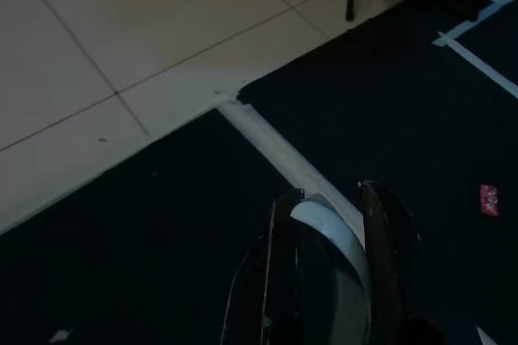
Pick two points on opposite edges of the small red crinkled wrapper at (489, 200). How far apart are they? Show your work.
True span ≈ 6.8 cm
Edges: (489, 184), (489, 215)
Span in the image = 215 - 184 = 31 px
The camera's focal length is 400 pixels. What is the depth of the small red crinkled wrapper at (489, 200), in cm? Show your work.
Distance from the camera = focal length * true span / span in the image = 400 * 6.8 / 31 = 87.7 cm
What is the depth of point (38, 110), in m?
0.913
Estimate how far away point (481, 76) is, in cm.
103.4
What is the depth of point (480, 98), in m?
0.989
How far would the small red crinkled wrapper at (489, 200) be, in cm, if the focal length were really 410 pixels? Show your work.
Distance from the camera = focal length * true span / span in the image = 410 * 6.8 / 31 = 89.9 cm
